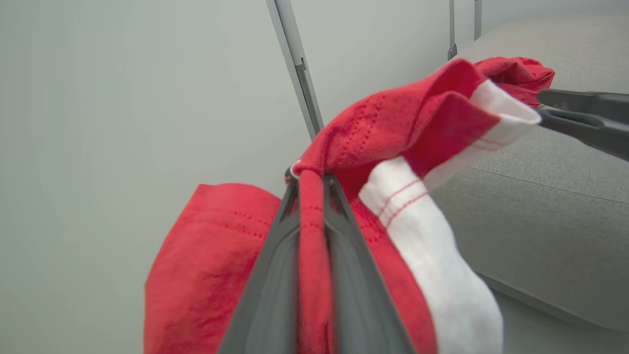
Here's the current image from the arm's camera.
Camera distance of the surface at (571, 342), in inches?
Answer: roughly 18.0 in
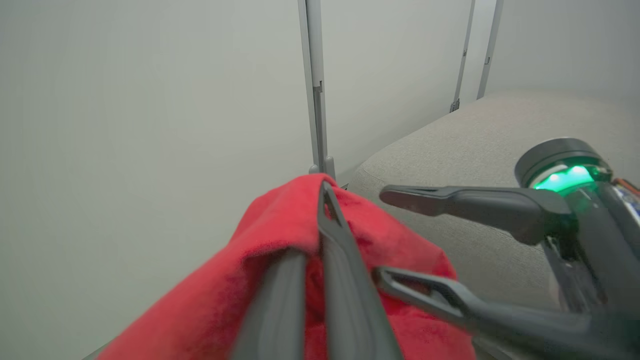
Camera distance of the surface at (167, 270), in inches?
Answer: roughly 23.0 in
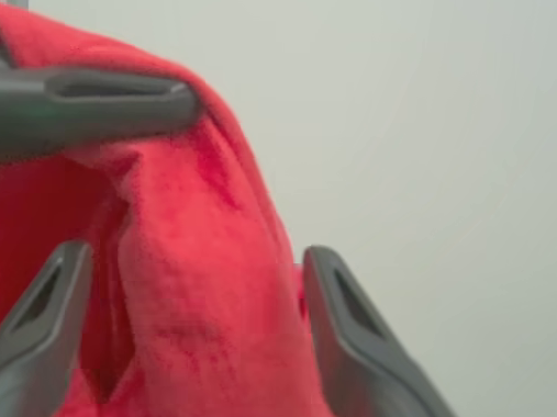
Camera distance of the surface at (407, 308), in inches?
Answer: roughly 24.5 in
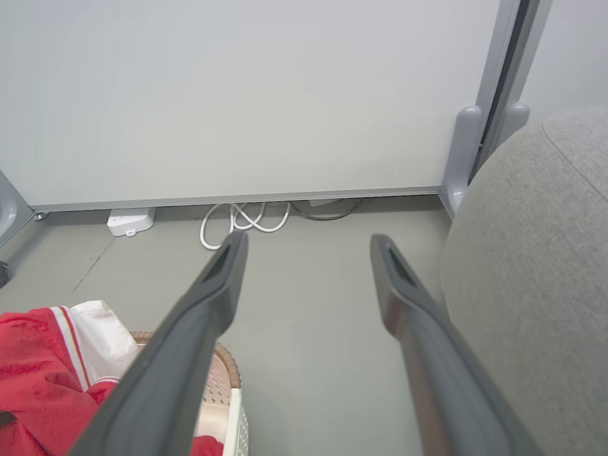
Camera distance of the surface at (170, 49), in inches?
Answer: roughly 18.4 in
